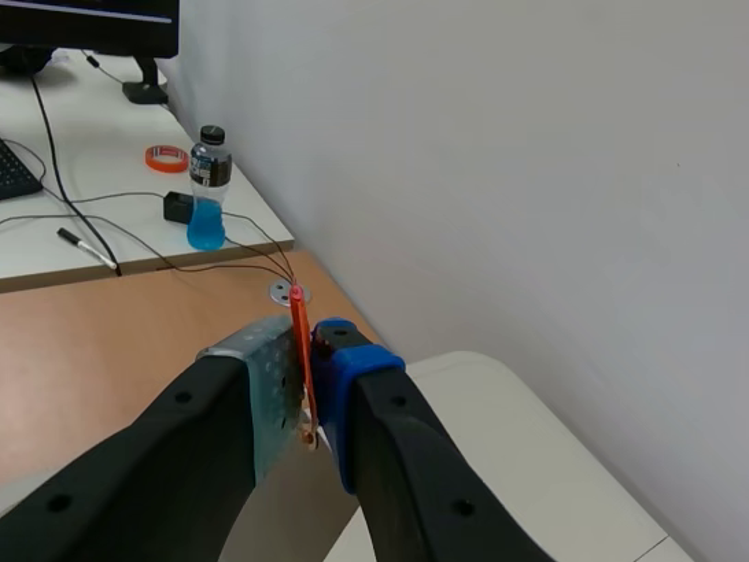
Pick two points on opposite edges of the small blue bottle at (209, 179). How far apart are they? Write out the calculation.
Physical span ~ 22.9 cm
Opposite edges: (203, 250), (214, 126)
Apparent span = sqrt((214 - 203)**2 + (250 - 126)**2) = 124 px
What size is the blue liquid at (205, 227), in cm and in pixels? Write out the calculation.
Physical span ~ 9.3 cm
Opposite edges: (205, 199), (205, 250)
Apparent span = 250 - 199 = 51 px
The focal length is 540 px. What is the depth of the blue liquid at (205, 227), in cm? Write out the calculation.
Distance = focal length * physical span / apparent span = 540 * 9.3 / 51 = 98.5 cm
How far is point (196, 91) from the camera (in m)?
1.373
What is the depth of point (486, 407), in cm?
57.4
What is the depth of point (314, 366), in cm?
12.4
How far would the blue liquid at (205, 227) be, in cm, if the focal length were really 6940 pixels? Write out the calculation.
Distance = focal length * physical span / apparent span = 6940 * 9.3 / 51 = 1265.5 cm
